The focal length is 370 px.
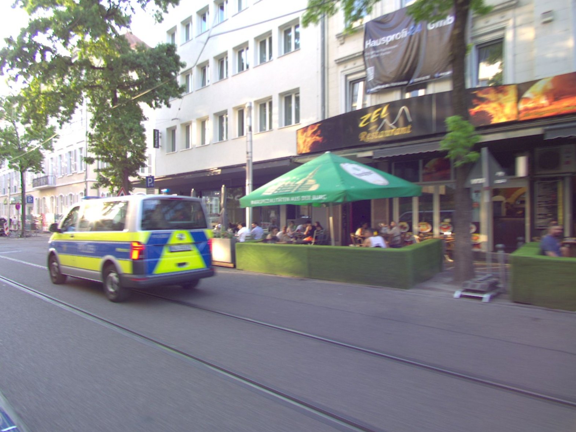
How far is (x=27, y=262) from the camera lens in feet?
42.8

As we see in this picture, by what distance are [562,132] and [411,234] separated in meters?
5.85

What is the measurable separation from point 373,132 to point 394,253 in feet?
16.2

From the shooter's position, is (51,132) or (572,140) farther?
(51,132)

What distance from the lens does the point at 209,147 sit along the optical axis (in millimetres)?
20690

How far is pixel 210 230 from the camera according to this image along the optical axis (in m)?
6.73

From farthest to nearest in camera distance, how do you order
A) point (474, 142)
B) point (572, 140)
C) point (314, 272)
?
point (572, 140)
point (314, 272)
point (474, 142)

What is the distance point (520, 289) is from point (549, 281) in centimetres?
110

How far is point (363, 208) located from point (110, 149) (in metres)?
13.3

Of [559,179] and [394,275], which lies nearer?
[394,275]

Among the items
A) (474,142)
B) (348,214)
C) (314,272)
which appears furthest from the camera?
(348,214)

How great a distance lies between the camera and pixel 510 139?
33.0 ft

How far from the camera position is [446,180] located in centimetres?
1274

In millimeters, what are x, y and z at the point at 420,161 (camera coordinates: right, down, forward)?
(4681, -1876, 13266)

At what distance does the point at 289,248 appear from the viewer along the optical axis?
32.8 feet

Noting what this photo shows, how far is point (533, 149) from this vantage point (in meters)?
10.9

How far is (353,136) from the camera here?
12.3 m

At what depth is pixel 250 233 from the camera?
12592 mm

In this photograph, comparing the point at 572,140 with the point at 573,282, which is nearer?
the point at 573,282

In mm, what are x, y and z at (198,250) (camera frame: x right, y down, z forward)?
(-1587, 590, 6417)

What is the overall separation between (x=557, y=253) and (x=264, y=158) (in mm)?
12832

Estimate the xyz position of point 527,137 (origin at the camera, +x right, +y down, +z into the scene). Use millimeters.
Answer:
(6232, -1991, 9877)

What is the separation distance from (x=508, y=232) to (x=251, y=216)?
9.89 meters
